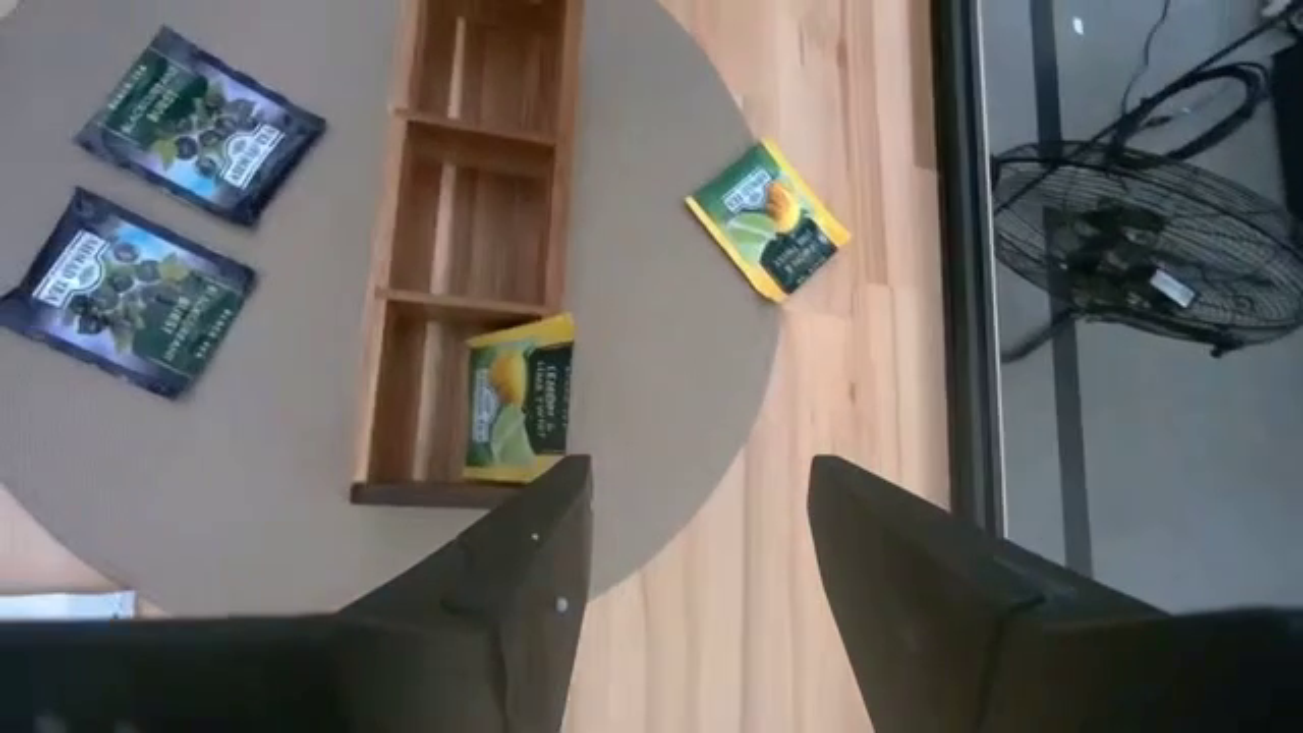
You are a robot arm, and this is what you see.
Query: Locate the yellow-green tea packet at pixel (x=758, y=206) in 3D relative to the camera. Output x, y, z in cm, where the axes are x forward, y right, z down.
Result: (36.3, 6.0, -8.9)
